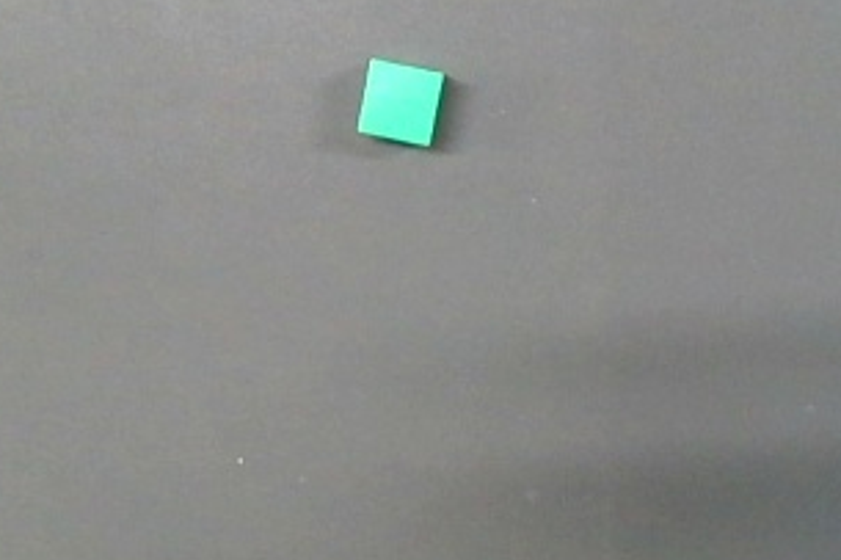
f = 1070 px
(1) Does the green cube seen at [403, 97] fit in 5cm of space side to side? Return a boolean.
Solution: true
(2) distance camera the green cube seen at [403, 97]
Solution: around 517mm
